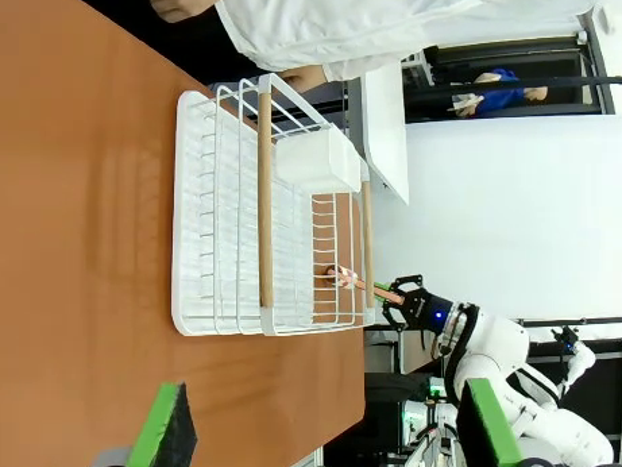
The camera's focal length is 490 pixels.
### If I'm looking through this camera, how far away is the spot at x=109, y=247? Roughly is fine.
473 mm

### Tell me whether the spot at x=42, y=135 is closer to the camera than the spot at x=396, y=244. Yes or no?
yes

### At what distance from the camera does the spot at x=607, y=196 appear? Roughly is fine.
1859 mm

